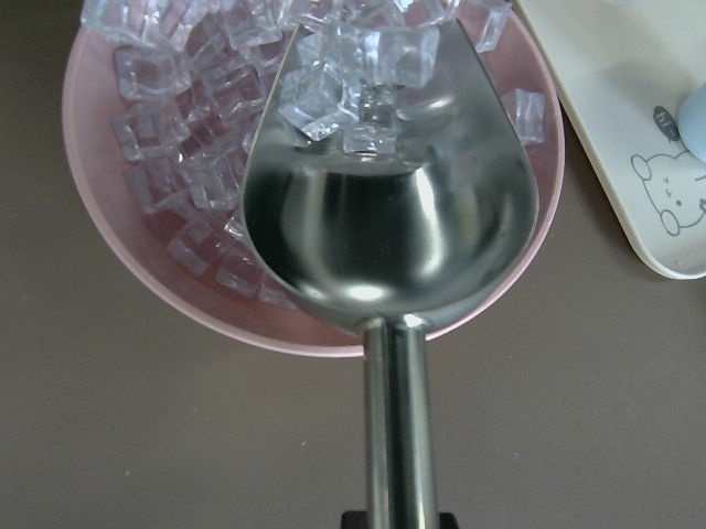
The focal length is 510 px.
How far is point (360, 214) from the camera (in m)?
0.129
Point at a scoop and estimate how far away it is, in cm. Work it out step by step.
Pixel: (388, 245)
Edges: (300, 306), (538, 208)
Apparent size = √((538 − 300)² + (306 − 208)²) = 257 px
True size ≈ 6.5 cm
Distance from the camera = focal length × true size / apparent size = 510 × 6.5 / 257 = 12.9 cm
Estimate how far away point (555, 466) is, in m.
0.282
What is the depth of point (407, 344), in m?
0.108
